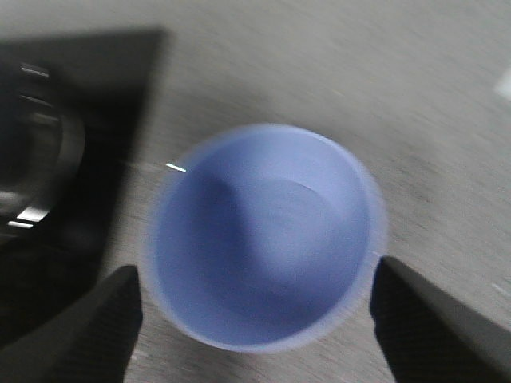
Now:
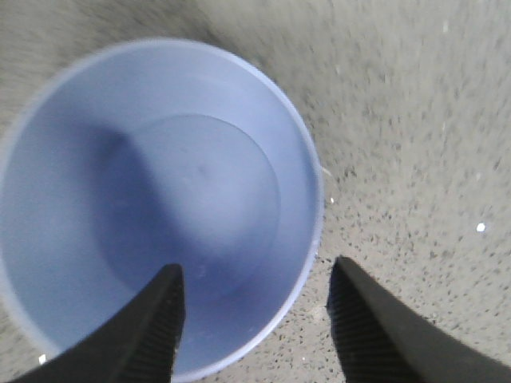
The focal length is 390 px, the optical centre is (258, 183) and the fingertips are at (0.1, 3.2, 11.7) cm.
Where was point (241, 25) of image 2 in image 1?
[320, 124]
